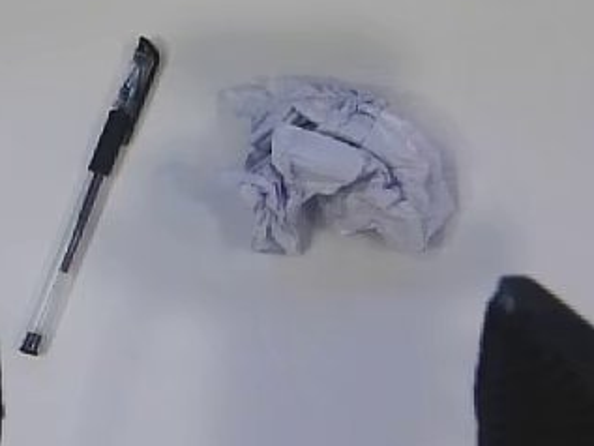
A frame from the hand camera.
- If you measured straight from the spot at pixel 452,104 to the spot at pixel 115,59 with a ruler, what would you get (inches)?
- I get 6.3 in.
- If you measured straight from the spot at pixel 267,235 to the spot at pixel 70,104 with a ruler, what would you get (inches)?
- I get 4.9 in.
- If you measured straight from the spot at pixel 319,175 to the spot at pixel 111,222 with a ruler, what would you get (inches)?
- I get 4.2 in.
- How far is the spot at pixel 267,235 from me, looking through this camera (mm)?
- I'd estimate 376 mm.
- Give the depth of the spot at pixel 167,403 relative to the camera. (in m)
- That's 0.386 m.
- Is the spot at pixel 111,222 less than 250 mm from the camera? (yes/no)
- no
